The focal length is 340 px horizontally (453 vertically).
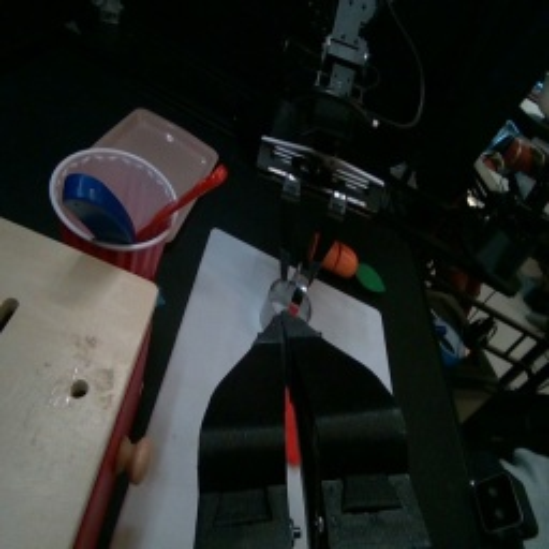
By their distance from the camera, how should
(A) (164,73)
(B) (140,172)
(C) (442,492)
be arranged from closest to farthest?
(B) (140,172), (C) (442,492), (A) (164,73)

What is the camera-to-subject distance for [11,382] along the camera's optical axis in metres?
0.165

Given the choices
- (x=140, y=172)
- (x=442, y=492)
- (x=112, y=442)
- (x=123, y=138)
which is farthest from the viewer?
(x=123, y=138)

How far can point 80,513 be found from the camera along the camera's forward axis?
5.89 inches

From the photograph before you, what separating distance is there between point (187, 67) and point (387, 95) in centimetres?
43.5

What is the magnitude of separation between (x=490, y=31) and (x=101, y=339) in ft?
2.660

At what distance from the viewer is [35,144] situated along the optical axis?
410 millimetres

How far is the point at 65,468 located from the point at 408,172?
81.8cm

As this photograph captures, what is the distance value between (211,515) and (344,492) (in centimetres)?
2.8

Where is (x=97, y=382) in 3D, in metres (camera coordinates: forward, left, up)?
(0.182, 0.098, -0.043)

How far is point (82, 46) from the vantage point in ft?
1.886

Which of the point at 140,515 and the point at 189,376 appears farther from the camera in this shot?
the point at 189,376

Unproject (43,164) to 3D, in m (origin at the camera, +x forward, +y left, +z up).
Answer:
(0.398, 0.280, 0.104)

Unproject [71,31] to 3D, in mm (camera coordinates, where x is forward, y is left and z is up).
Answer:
(579, 359, 325)

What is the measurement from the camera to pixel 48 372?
0.175m

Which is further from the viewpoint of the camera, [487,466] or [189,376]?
[487,466]

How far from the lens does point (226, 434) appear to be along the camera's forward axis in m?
0.072

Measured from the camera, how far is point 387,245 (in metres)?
0.623

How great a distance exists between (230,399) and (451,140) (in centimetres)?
84.4

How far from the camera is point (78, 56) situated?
55.9cm

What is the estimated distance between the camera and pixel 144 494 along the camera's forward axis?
9.94 inches

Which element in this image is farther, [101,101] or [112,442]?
[101,101]
